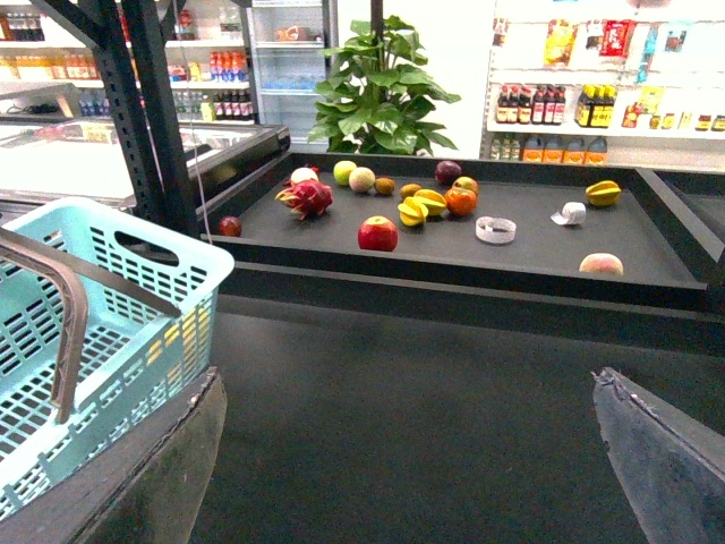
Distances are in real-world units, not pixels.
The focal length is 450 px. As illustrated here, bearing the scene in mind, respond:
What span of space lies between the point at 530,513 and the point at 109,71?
0.91 m

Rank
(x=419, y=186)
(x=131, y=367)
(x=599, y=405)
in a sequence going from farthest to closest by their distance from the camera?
(x=419, y=186) → (x=131, y=367) → (x=599, y=405)

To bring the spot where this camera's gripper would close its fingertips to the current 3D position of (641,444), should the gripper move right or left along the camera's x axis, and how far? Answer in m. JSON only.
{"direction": "right", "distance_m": 0.044}

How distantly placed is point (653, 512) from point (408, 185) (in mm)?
1291

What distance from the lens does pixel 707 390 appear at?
644mm

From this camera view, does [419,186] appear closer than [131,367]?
No

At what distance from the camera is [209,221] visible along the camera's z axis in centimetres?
110.5

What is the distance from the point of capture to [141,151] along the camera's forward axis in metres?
0.83

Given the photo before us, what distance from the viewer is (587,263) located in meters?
0.88

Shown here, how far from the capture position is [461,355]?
72.2 centimetres

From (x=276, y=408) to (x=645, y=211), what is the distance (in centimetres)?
107.9

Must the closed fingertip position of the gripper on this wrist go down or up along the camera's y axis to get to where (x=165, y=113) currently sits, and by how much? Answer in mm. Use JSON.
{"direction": "up", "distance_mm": 322}

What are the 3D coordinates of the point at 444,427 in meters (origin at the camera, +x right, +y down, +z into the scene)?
(0.109, 0.201, 0.603)

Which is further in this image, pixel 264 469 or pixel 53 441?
pixel 264 469

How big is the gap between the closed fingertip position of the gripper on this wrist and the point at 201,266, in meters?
0.48

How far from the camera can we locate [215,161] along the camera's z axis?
1228 mm

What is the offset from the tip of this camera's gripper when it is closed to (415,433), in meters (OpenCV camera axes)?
(0.061, 0.184, 0.497)

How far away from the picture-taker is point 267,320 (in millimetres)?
818

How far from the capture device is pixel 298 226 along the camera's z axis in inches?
46.14

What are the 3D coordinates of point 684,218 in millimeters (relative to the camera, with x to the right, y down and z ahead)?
(711, -131, 987)

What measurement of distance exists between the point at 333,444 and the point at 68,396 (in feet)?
1.10

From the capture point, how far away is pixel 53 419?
32.9 centimetres

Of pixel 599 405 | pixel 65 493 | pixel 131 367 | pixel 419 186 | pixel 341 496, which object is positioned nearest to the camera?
pixel 65 493

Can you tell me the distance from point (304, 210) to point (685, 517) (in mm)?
1162

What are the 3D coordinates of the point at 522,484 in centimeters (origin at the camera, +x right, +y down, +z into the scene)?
(19.0, 24.6, 53.3)

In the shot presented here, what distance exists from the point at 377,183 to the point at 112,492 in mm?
1348

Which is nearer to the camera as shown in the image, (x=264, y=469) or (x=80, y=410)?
(x=80, y=410)
